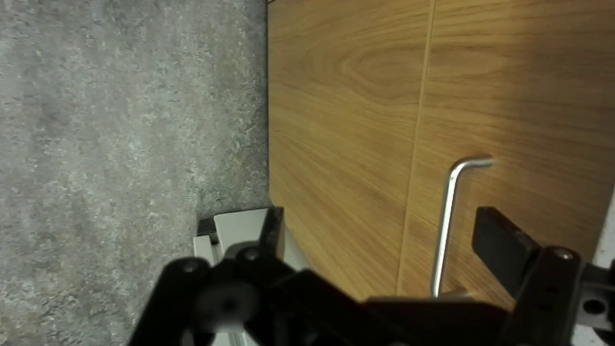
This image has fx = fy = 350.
(1) the surface at (25, 309) vs the surface at (455, 282), which is further away
Solution: surface at (25, 309)
(2) How far off is the surface at (188, 150) from the surface at (25, 309)? Measure in metres. Digits only.
Solution: 0.566
(3) Work out how far the surface at (410, 248) is from the surface at (566, 330). Measure in metres. Digits only.
Solution: 0.252
(4) Is the surface at (566, 330) farther from the camera than the surface at (513, 196), or is it the other way around?
Solution: surface at (513, 196)
(5) Is the surface at (168, 55) further away from the camera than the surface at (410, 248)?
Solution: Yes
(6) The surface at (188, 150) is how far from the camera? Measure in metres. Digits only.
Solution: 0.876
(7) How far are the surface at (168, 55) and the surface at (513, 196) from each other? Measure in metres. Digits only.
Solution: 0.788
